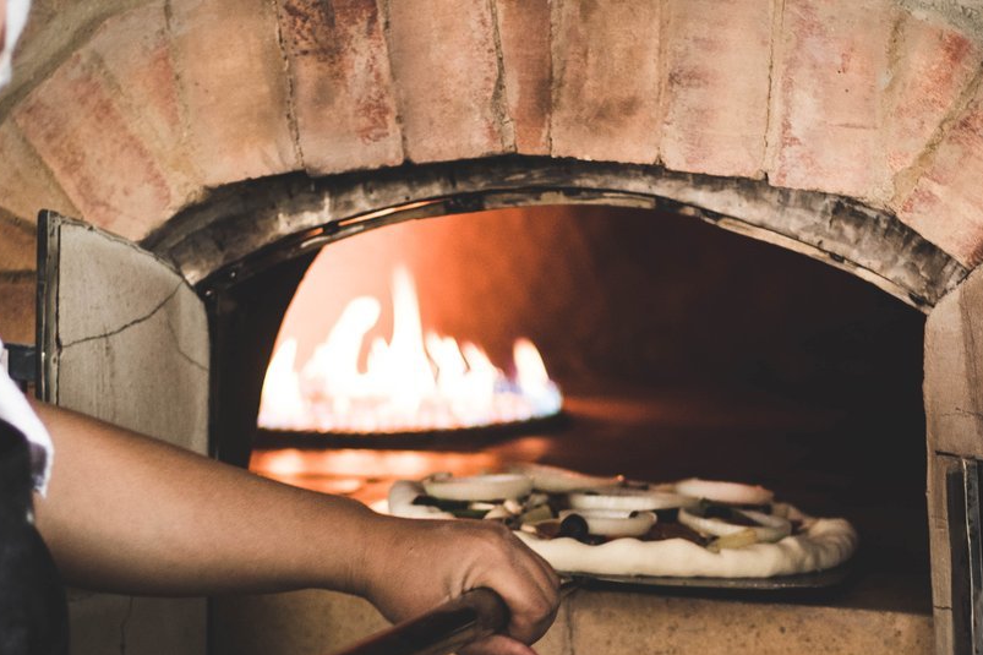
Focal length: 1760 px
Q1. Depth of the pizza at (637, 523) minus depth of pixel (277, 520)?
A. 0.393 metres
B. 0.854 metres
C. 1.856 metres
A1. A

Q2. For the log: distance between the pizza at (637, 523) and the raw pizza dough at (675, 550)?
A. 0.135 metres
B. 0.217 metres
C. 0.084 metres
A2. C

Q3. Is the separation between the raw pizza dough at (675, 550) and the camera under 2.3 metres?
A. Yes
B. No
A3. A

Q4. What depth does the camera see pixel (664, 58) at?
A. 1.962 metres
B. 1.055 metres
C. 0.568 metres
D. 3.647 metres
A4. B

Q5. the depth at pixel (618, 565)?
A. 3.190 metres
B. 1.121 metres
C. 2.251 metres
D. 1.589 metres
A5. B

